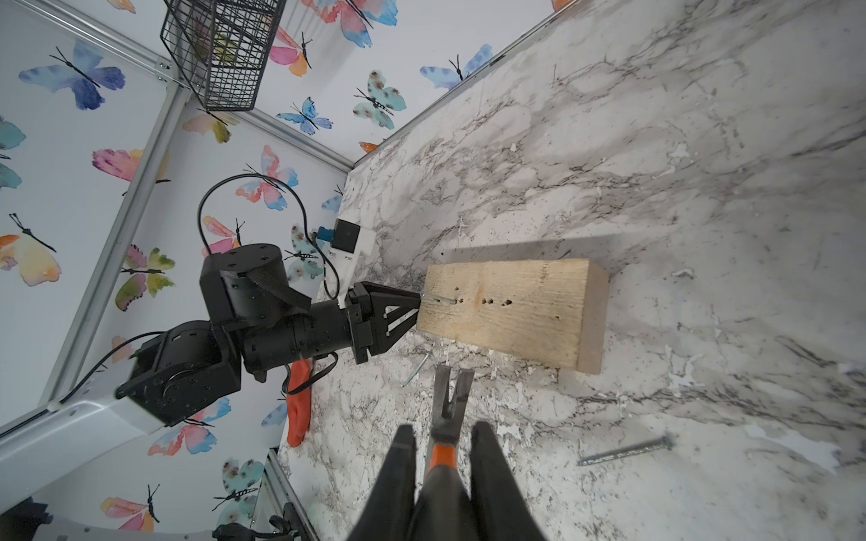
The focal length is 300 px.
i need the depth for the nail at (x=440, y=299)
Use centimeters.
33.9 centimeters

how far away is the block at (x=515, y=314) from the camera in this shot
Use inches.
10.1 inches

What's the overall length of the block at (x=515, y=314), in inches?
7.5 inches

